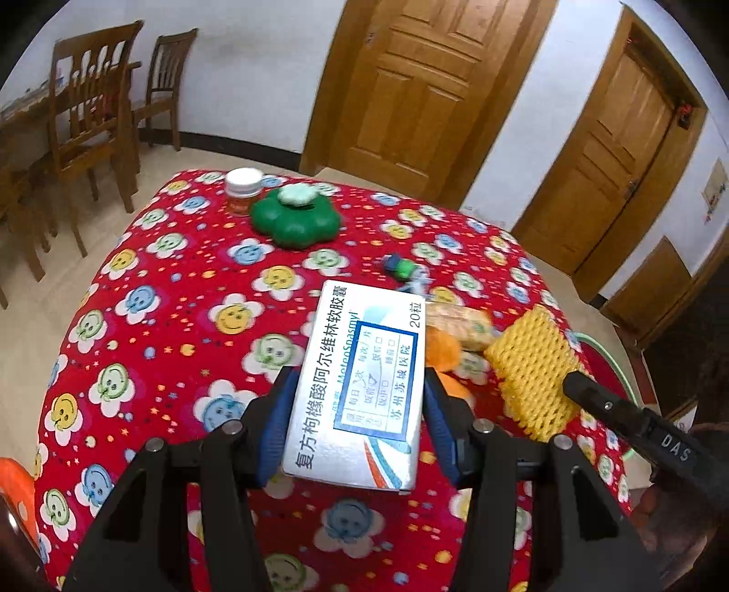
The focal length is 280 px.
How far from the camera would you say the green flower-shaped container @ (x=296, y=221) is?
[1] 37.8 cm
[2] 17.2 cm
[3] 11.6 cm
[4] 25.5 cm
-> [4]
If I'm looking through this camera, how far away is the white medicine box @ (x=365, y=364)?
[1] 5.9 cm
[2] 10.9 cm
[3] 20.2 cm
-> [2]
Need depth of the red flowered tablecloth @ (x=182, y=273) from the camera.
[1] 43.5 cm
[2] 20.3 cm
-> [2]
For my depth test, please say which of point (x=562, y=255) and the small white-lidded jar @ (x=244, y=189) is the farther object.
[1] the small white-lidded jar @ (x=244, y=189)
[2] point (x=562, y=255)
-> [2]
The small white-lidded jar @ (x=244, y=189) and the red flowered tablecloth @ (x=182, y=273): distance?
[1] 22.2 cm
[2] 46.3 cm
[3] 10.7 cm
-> [3]
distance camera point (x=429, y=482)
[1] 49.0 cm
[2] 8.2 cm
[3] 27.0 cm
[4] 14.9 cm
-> [4]
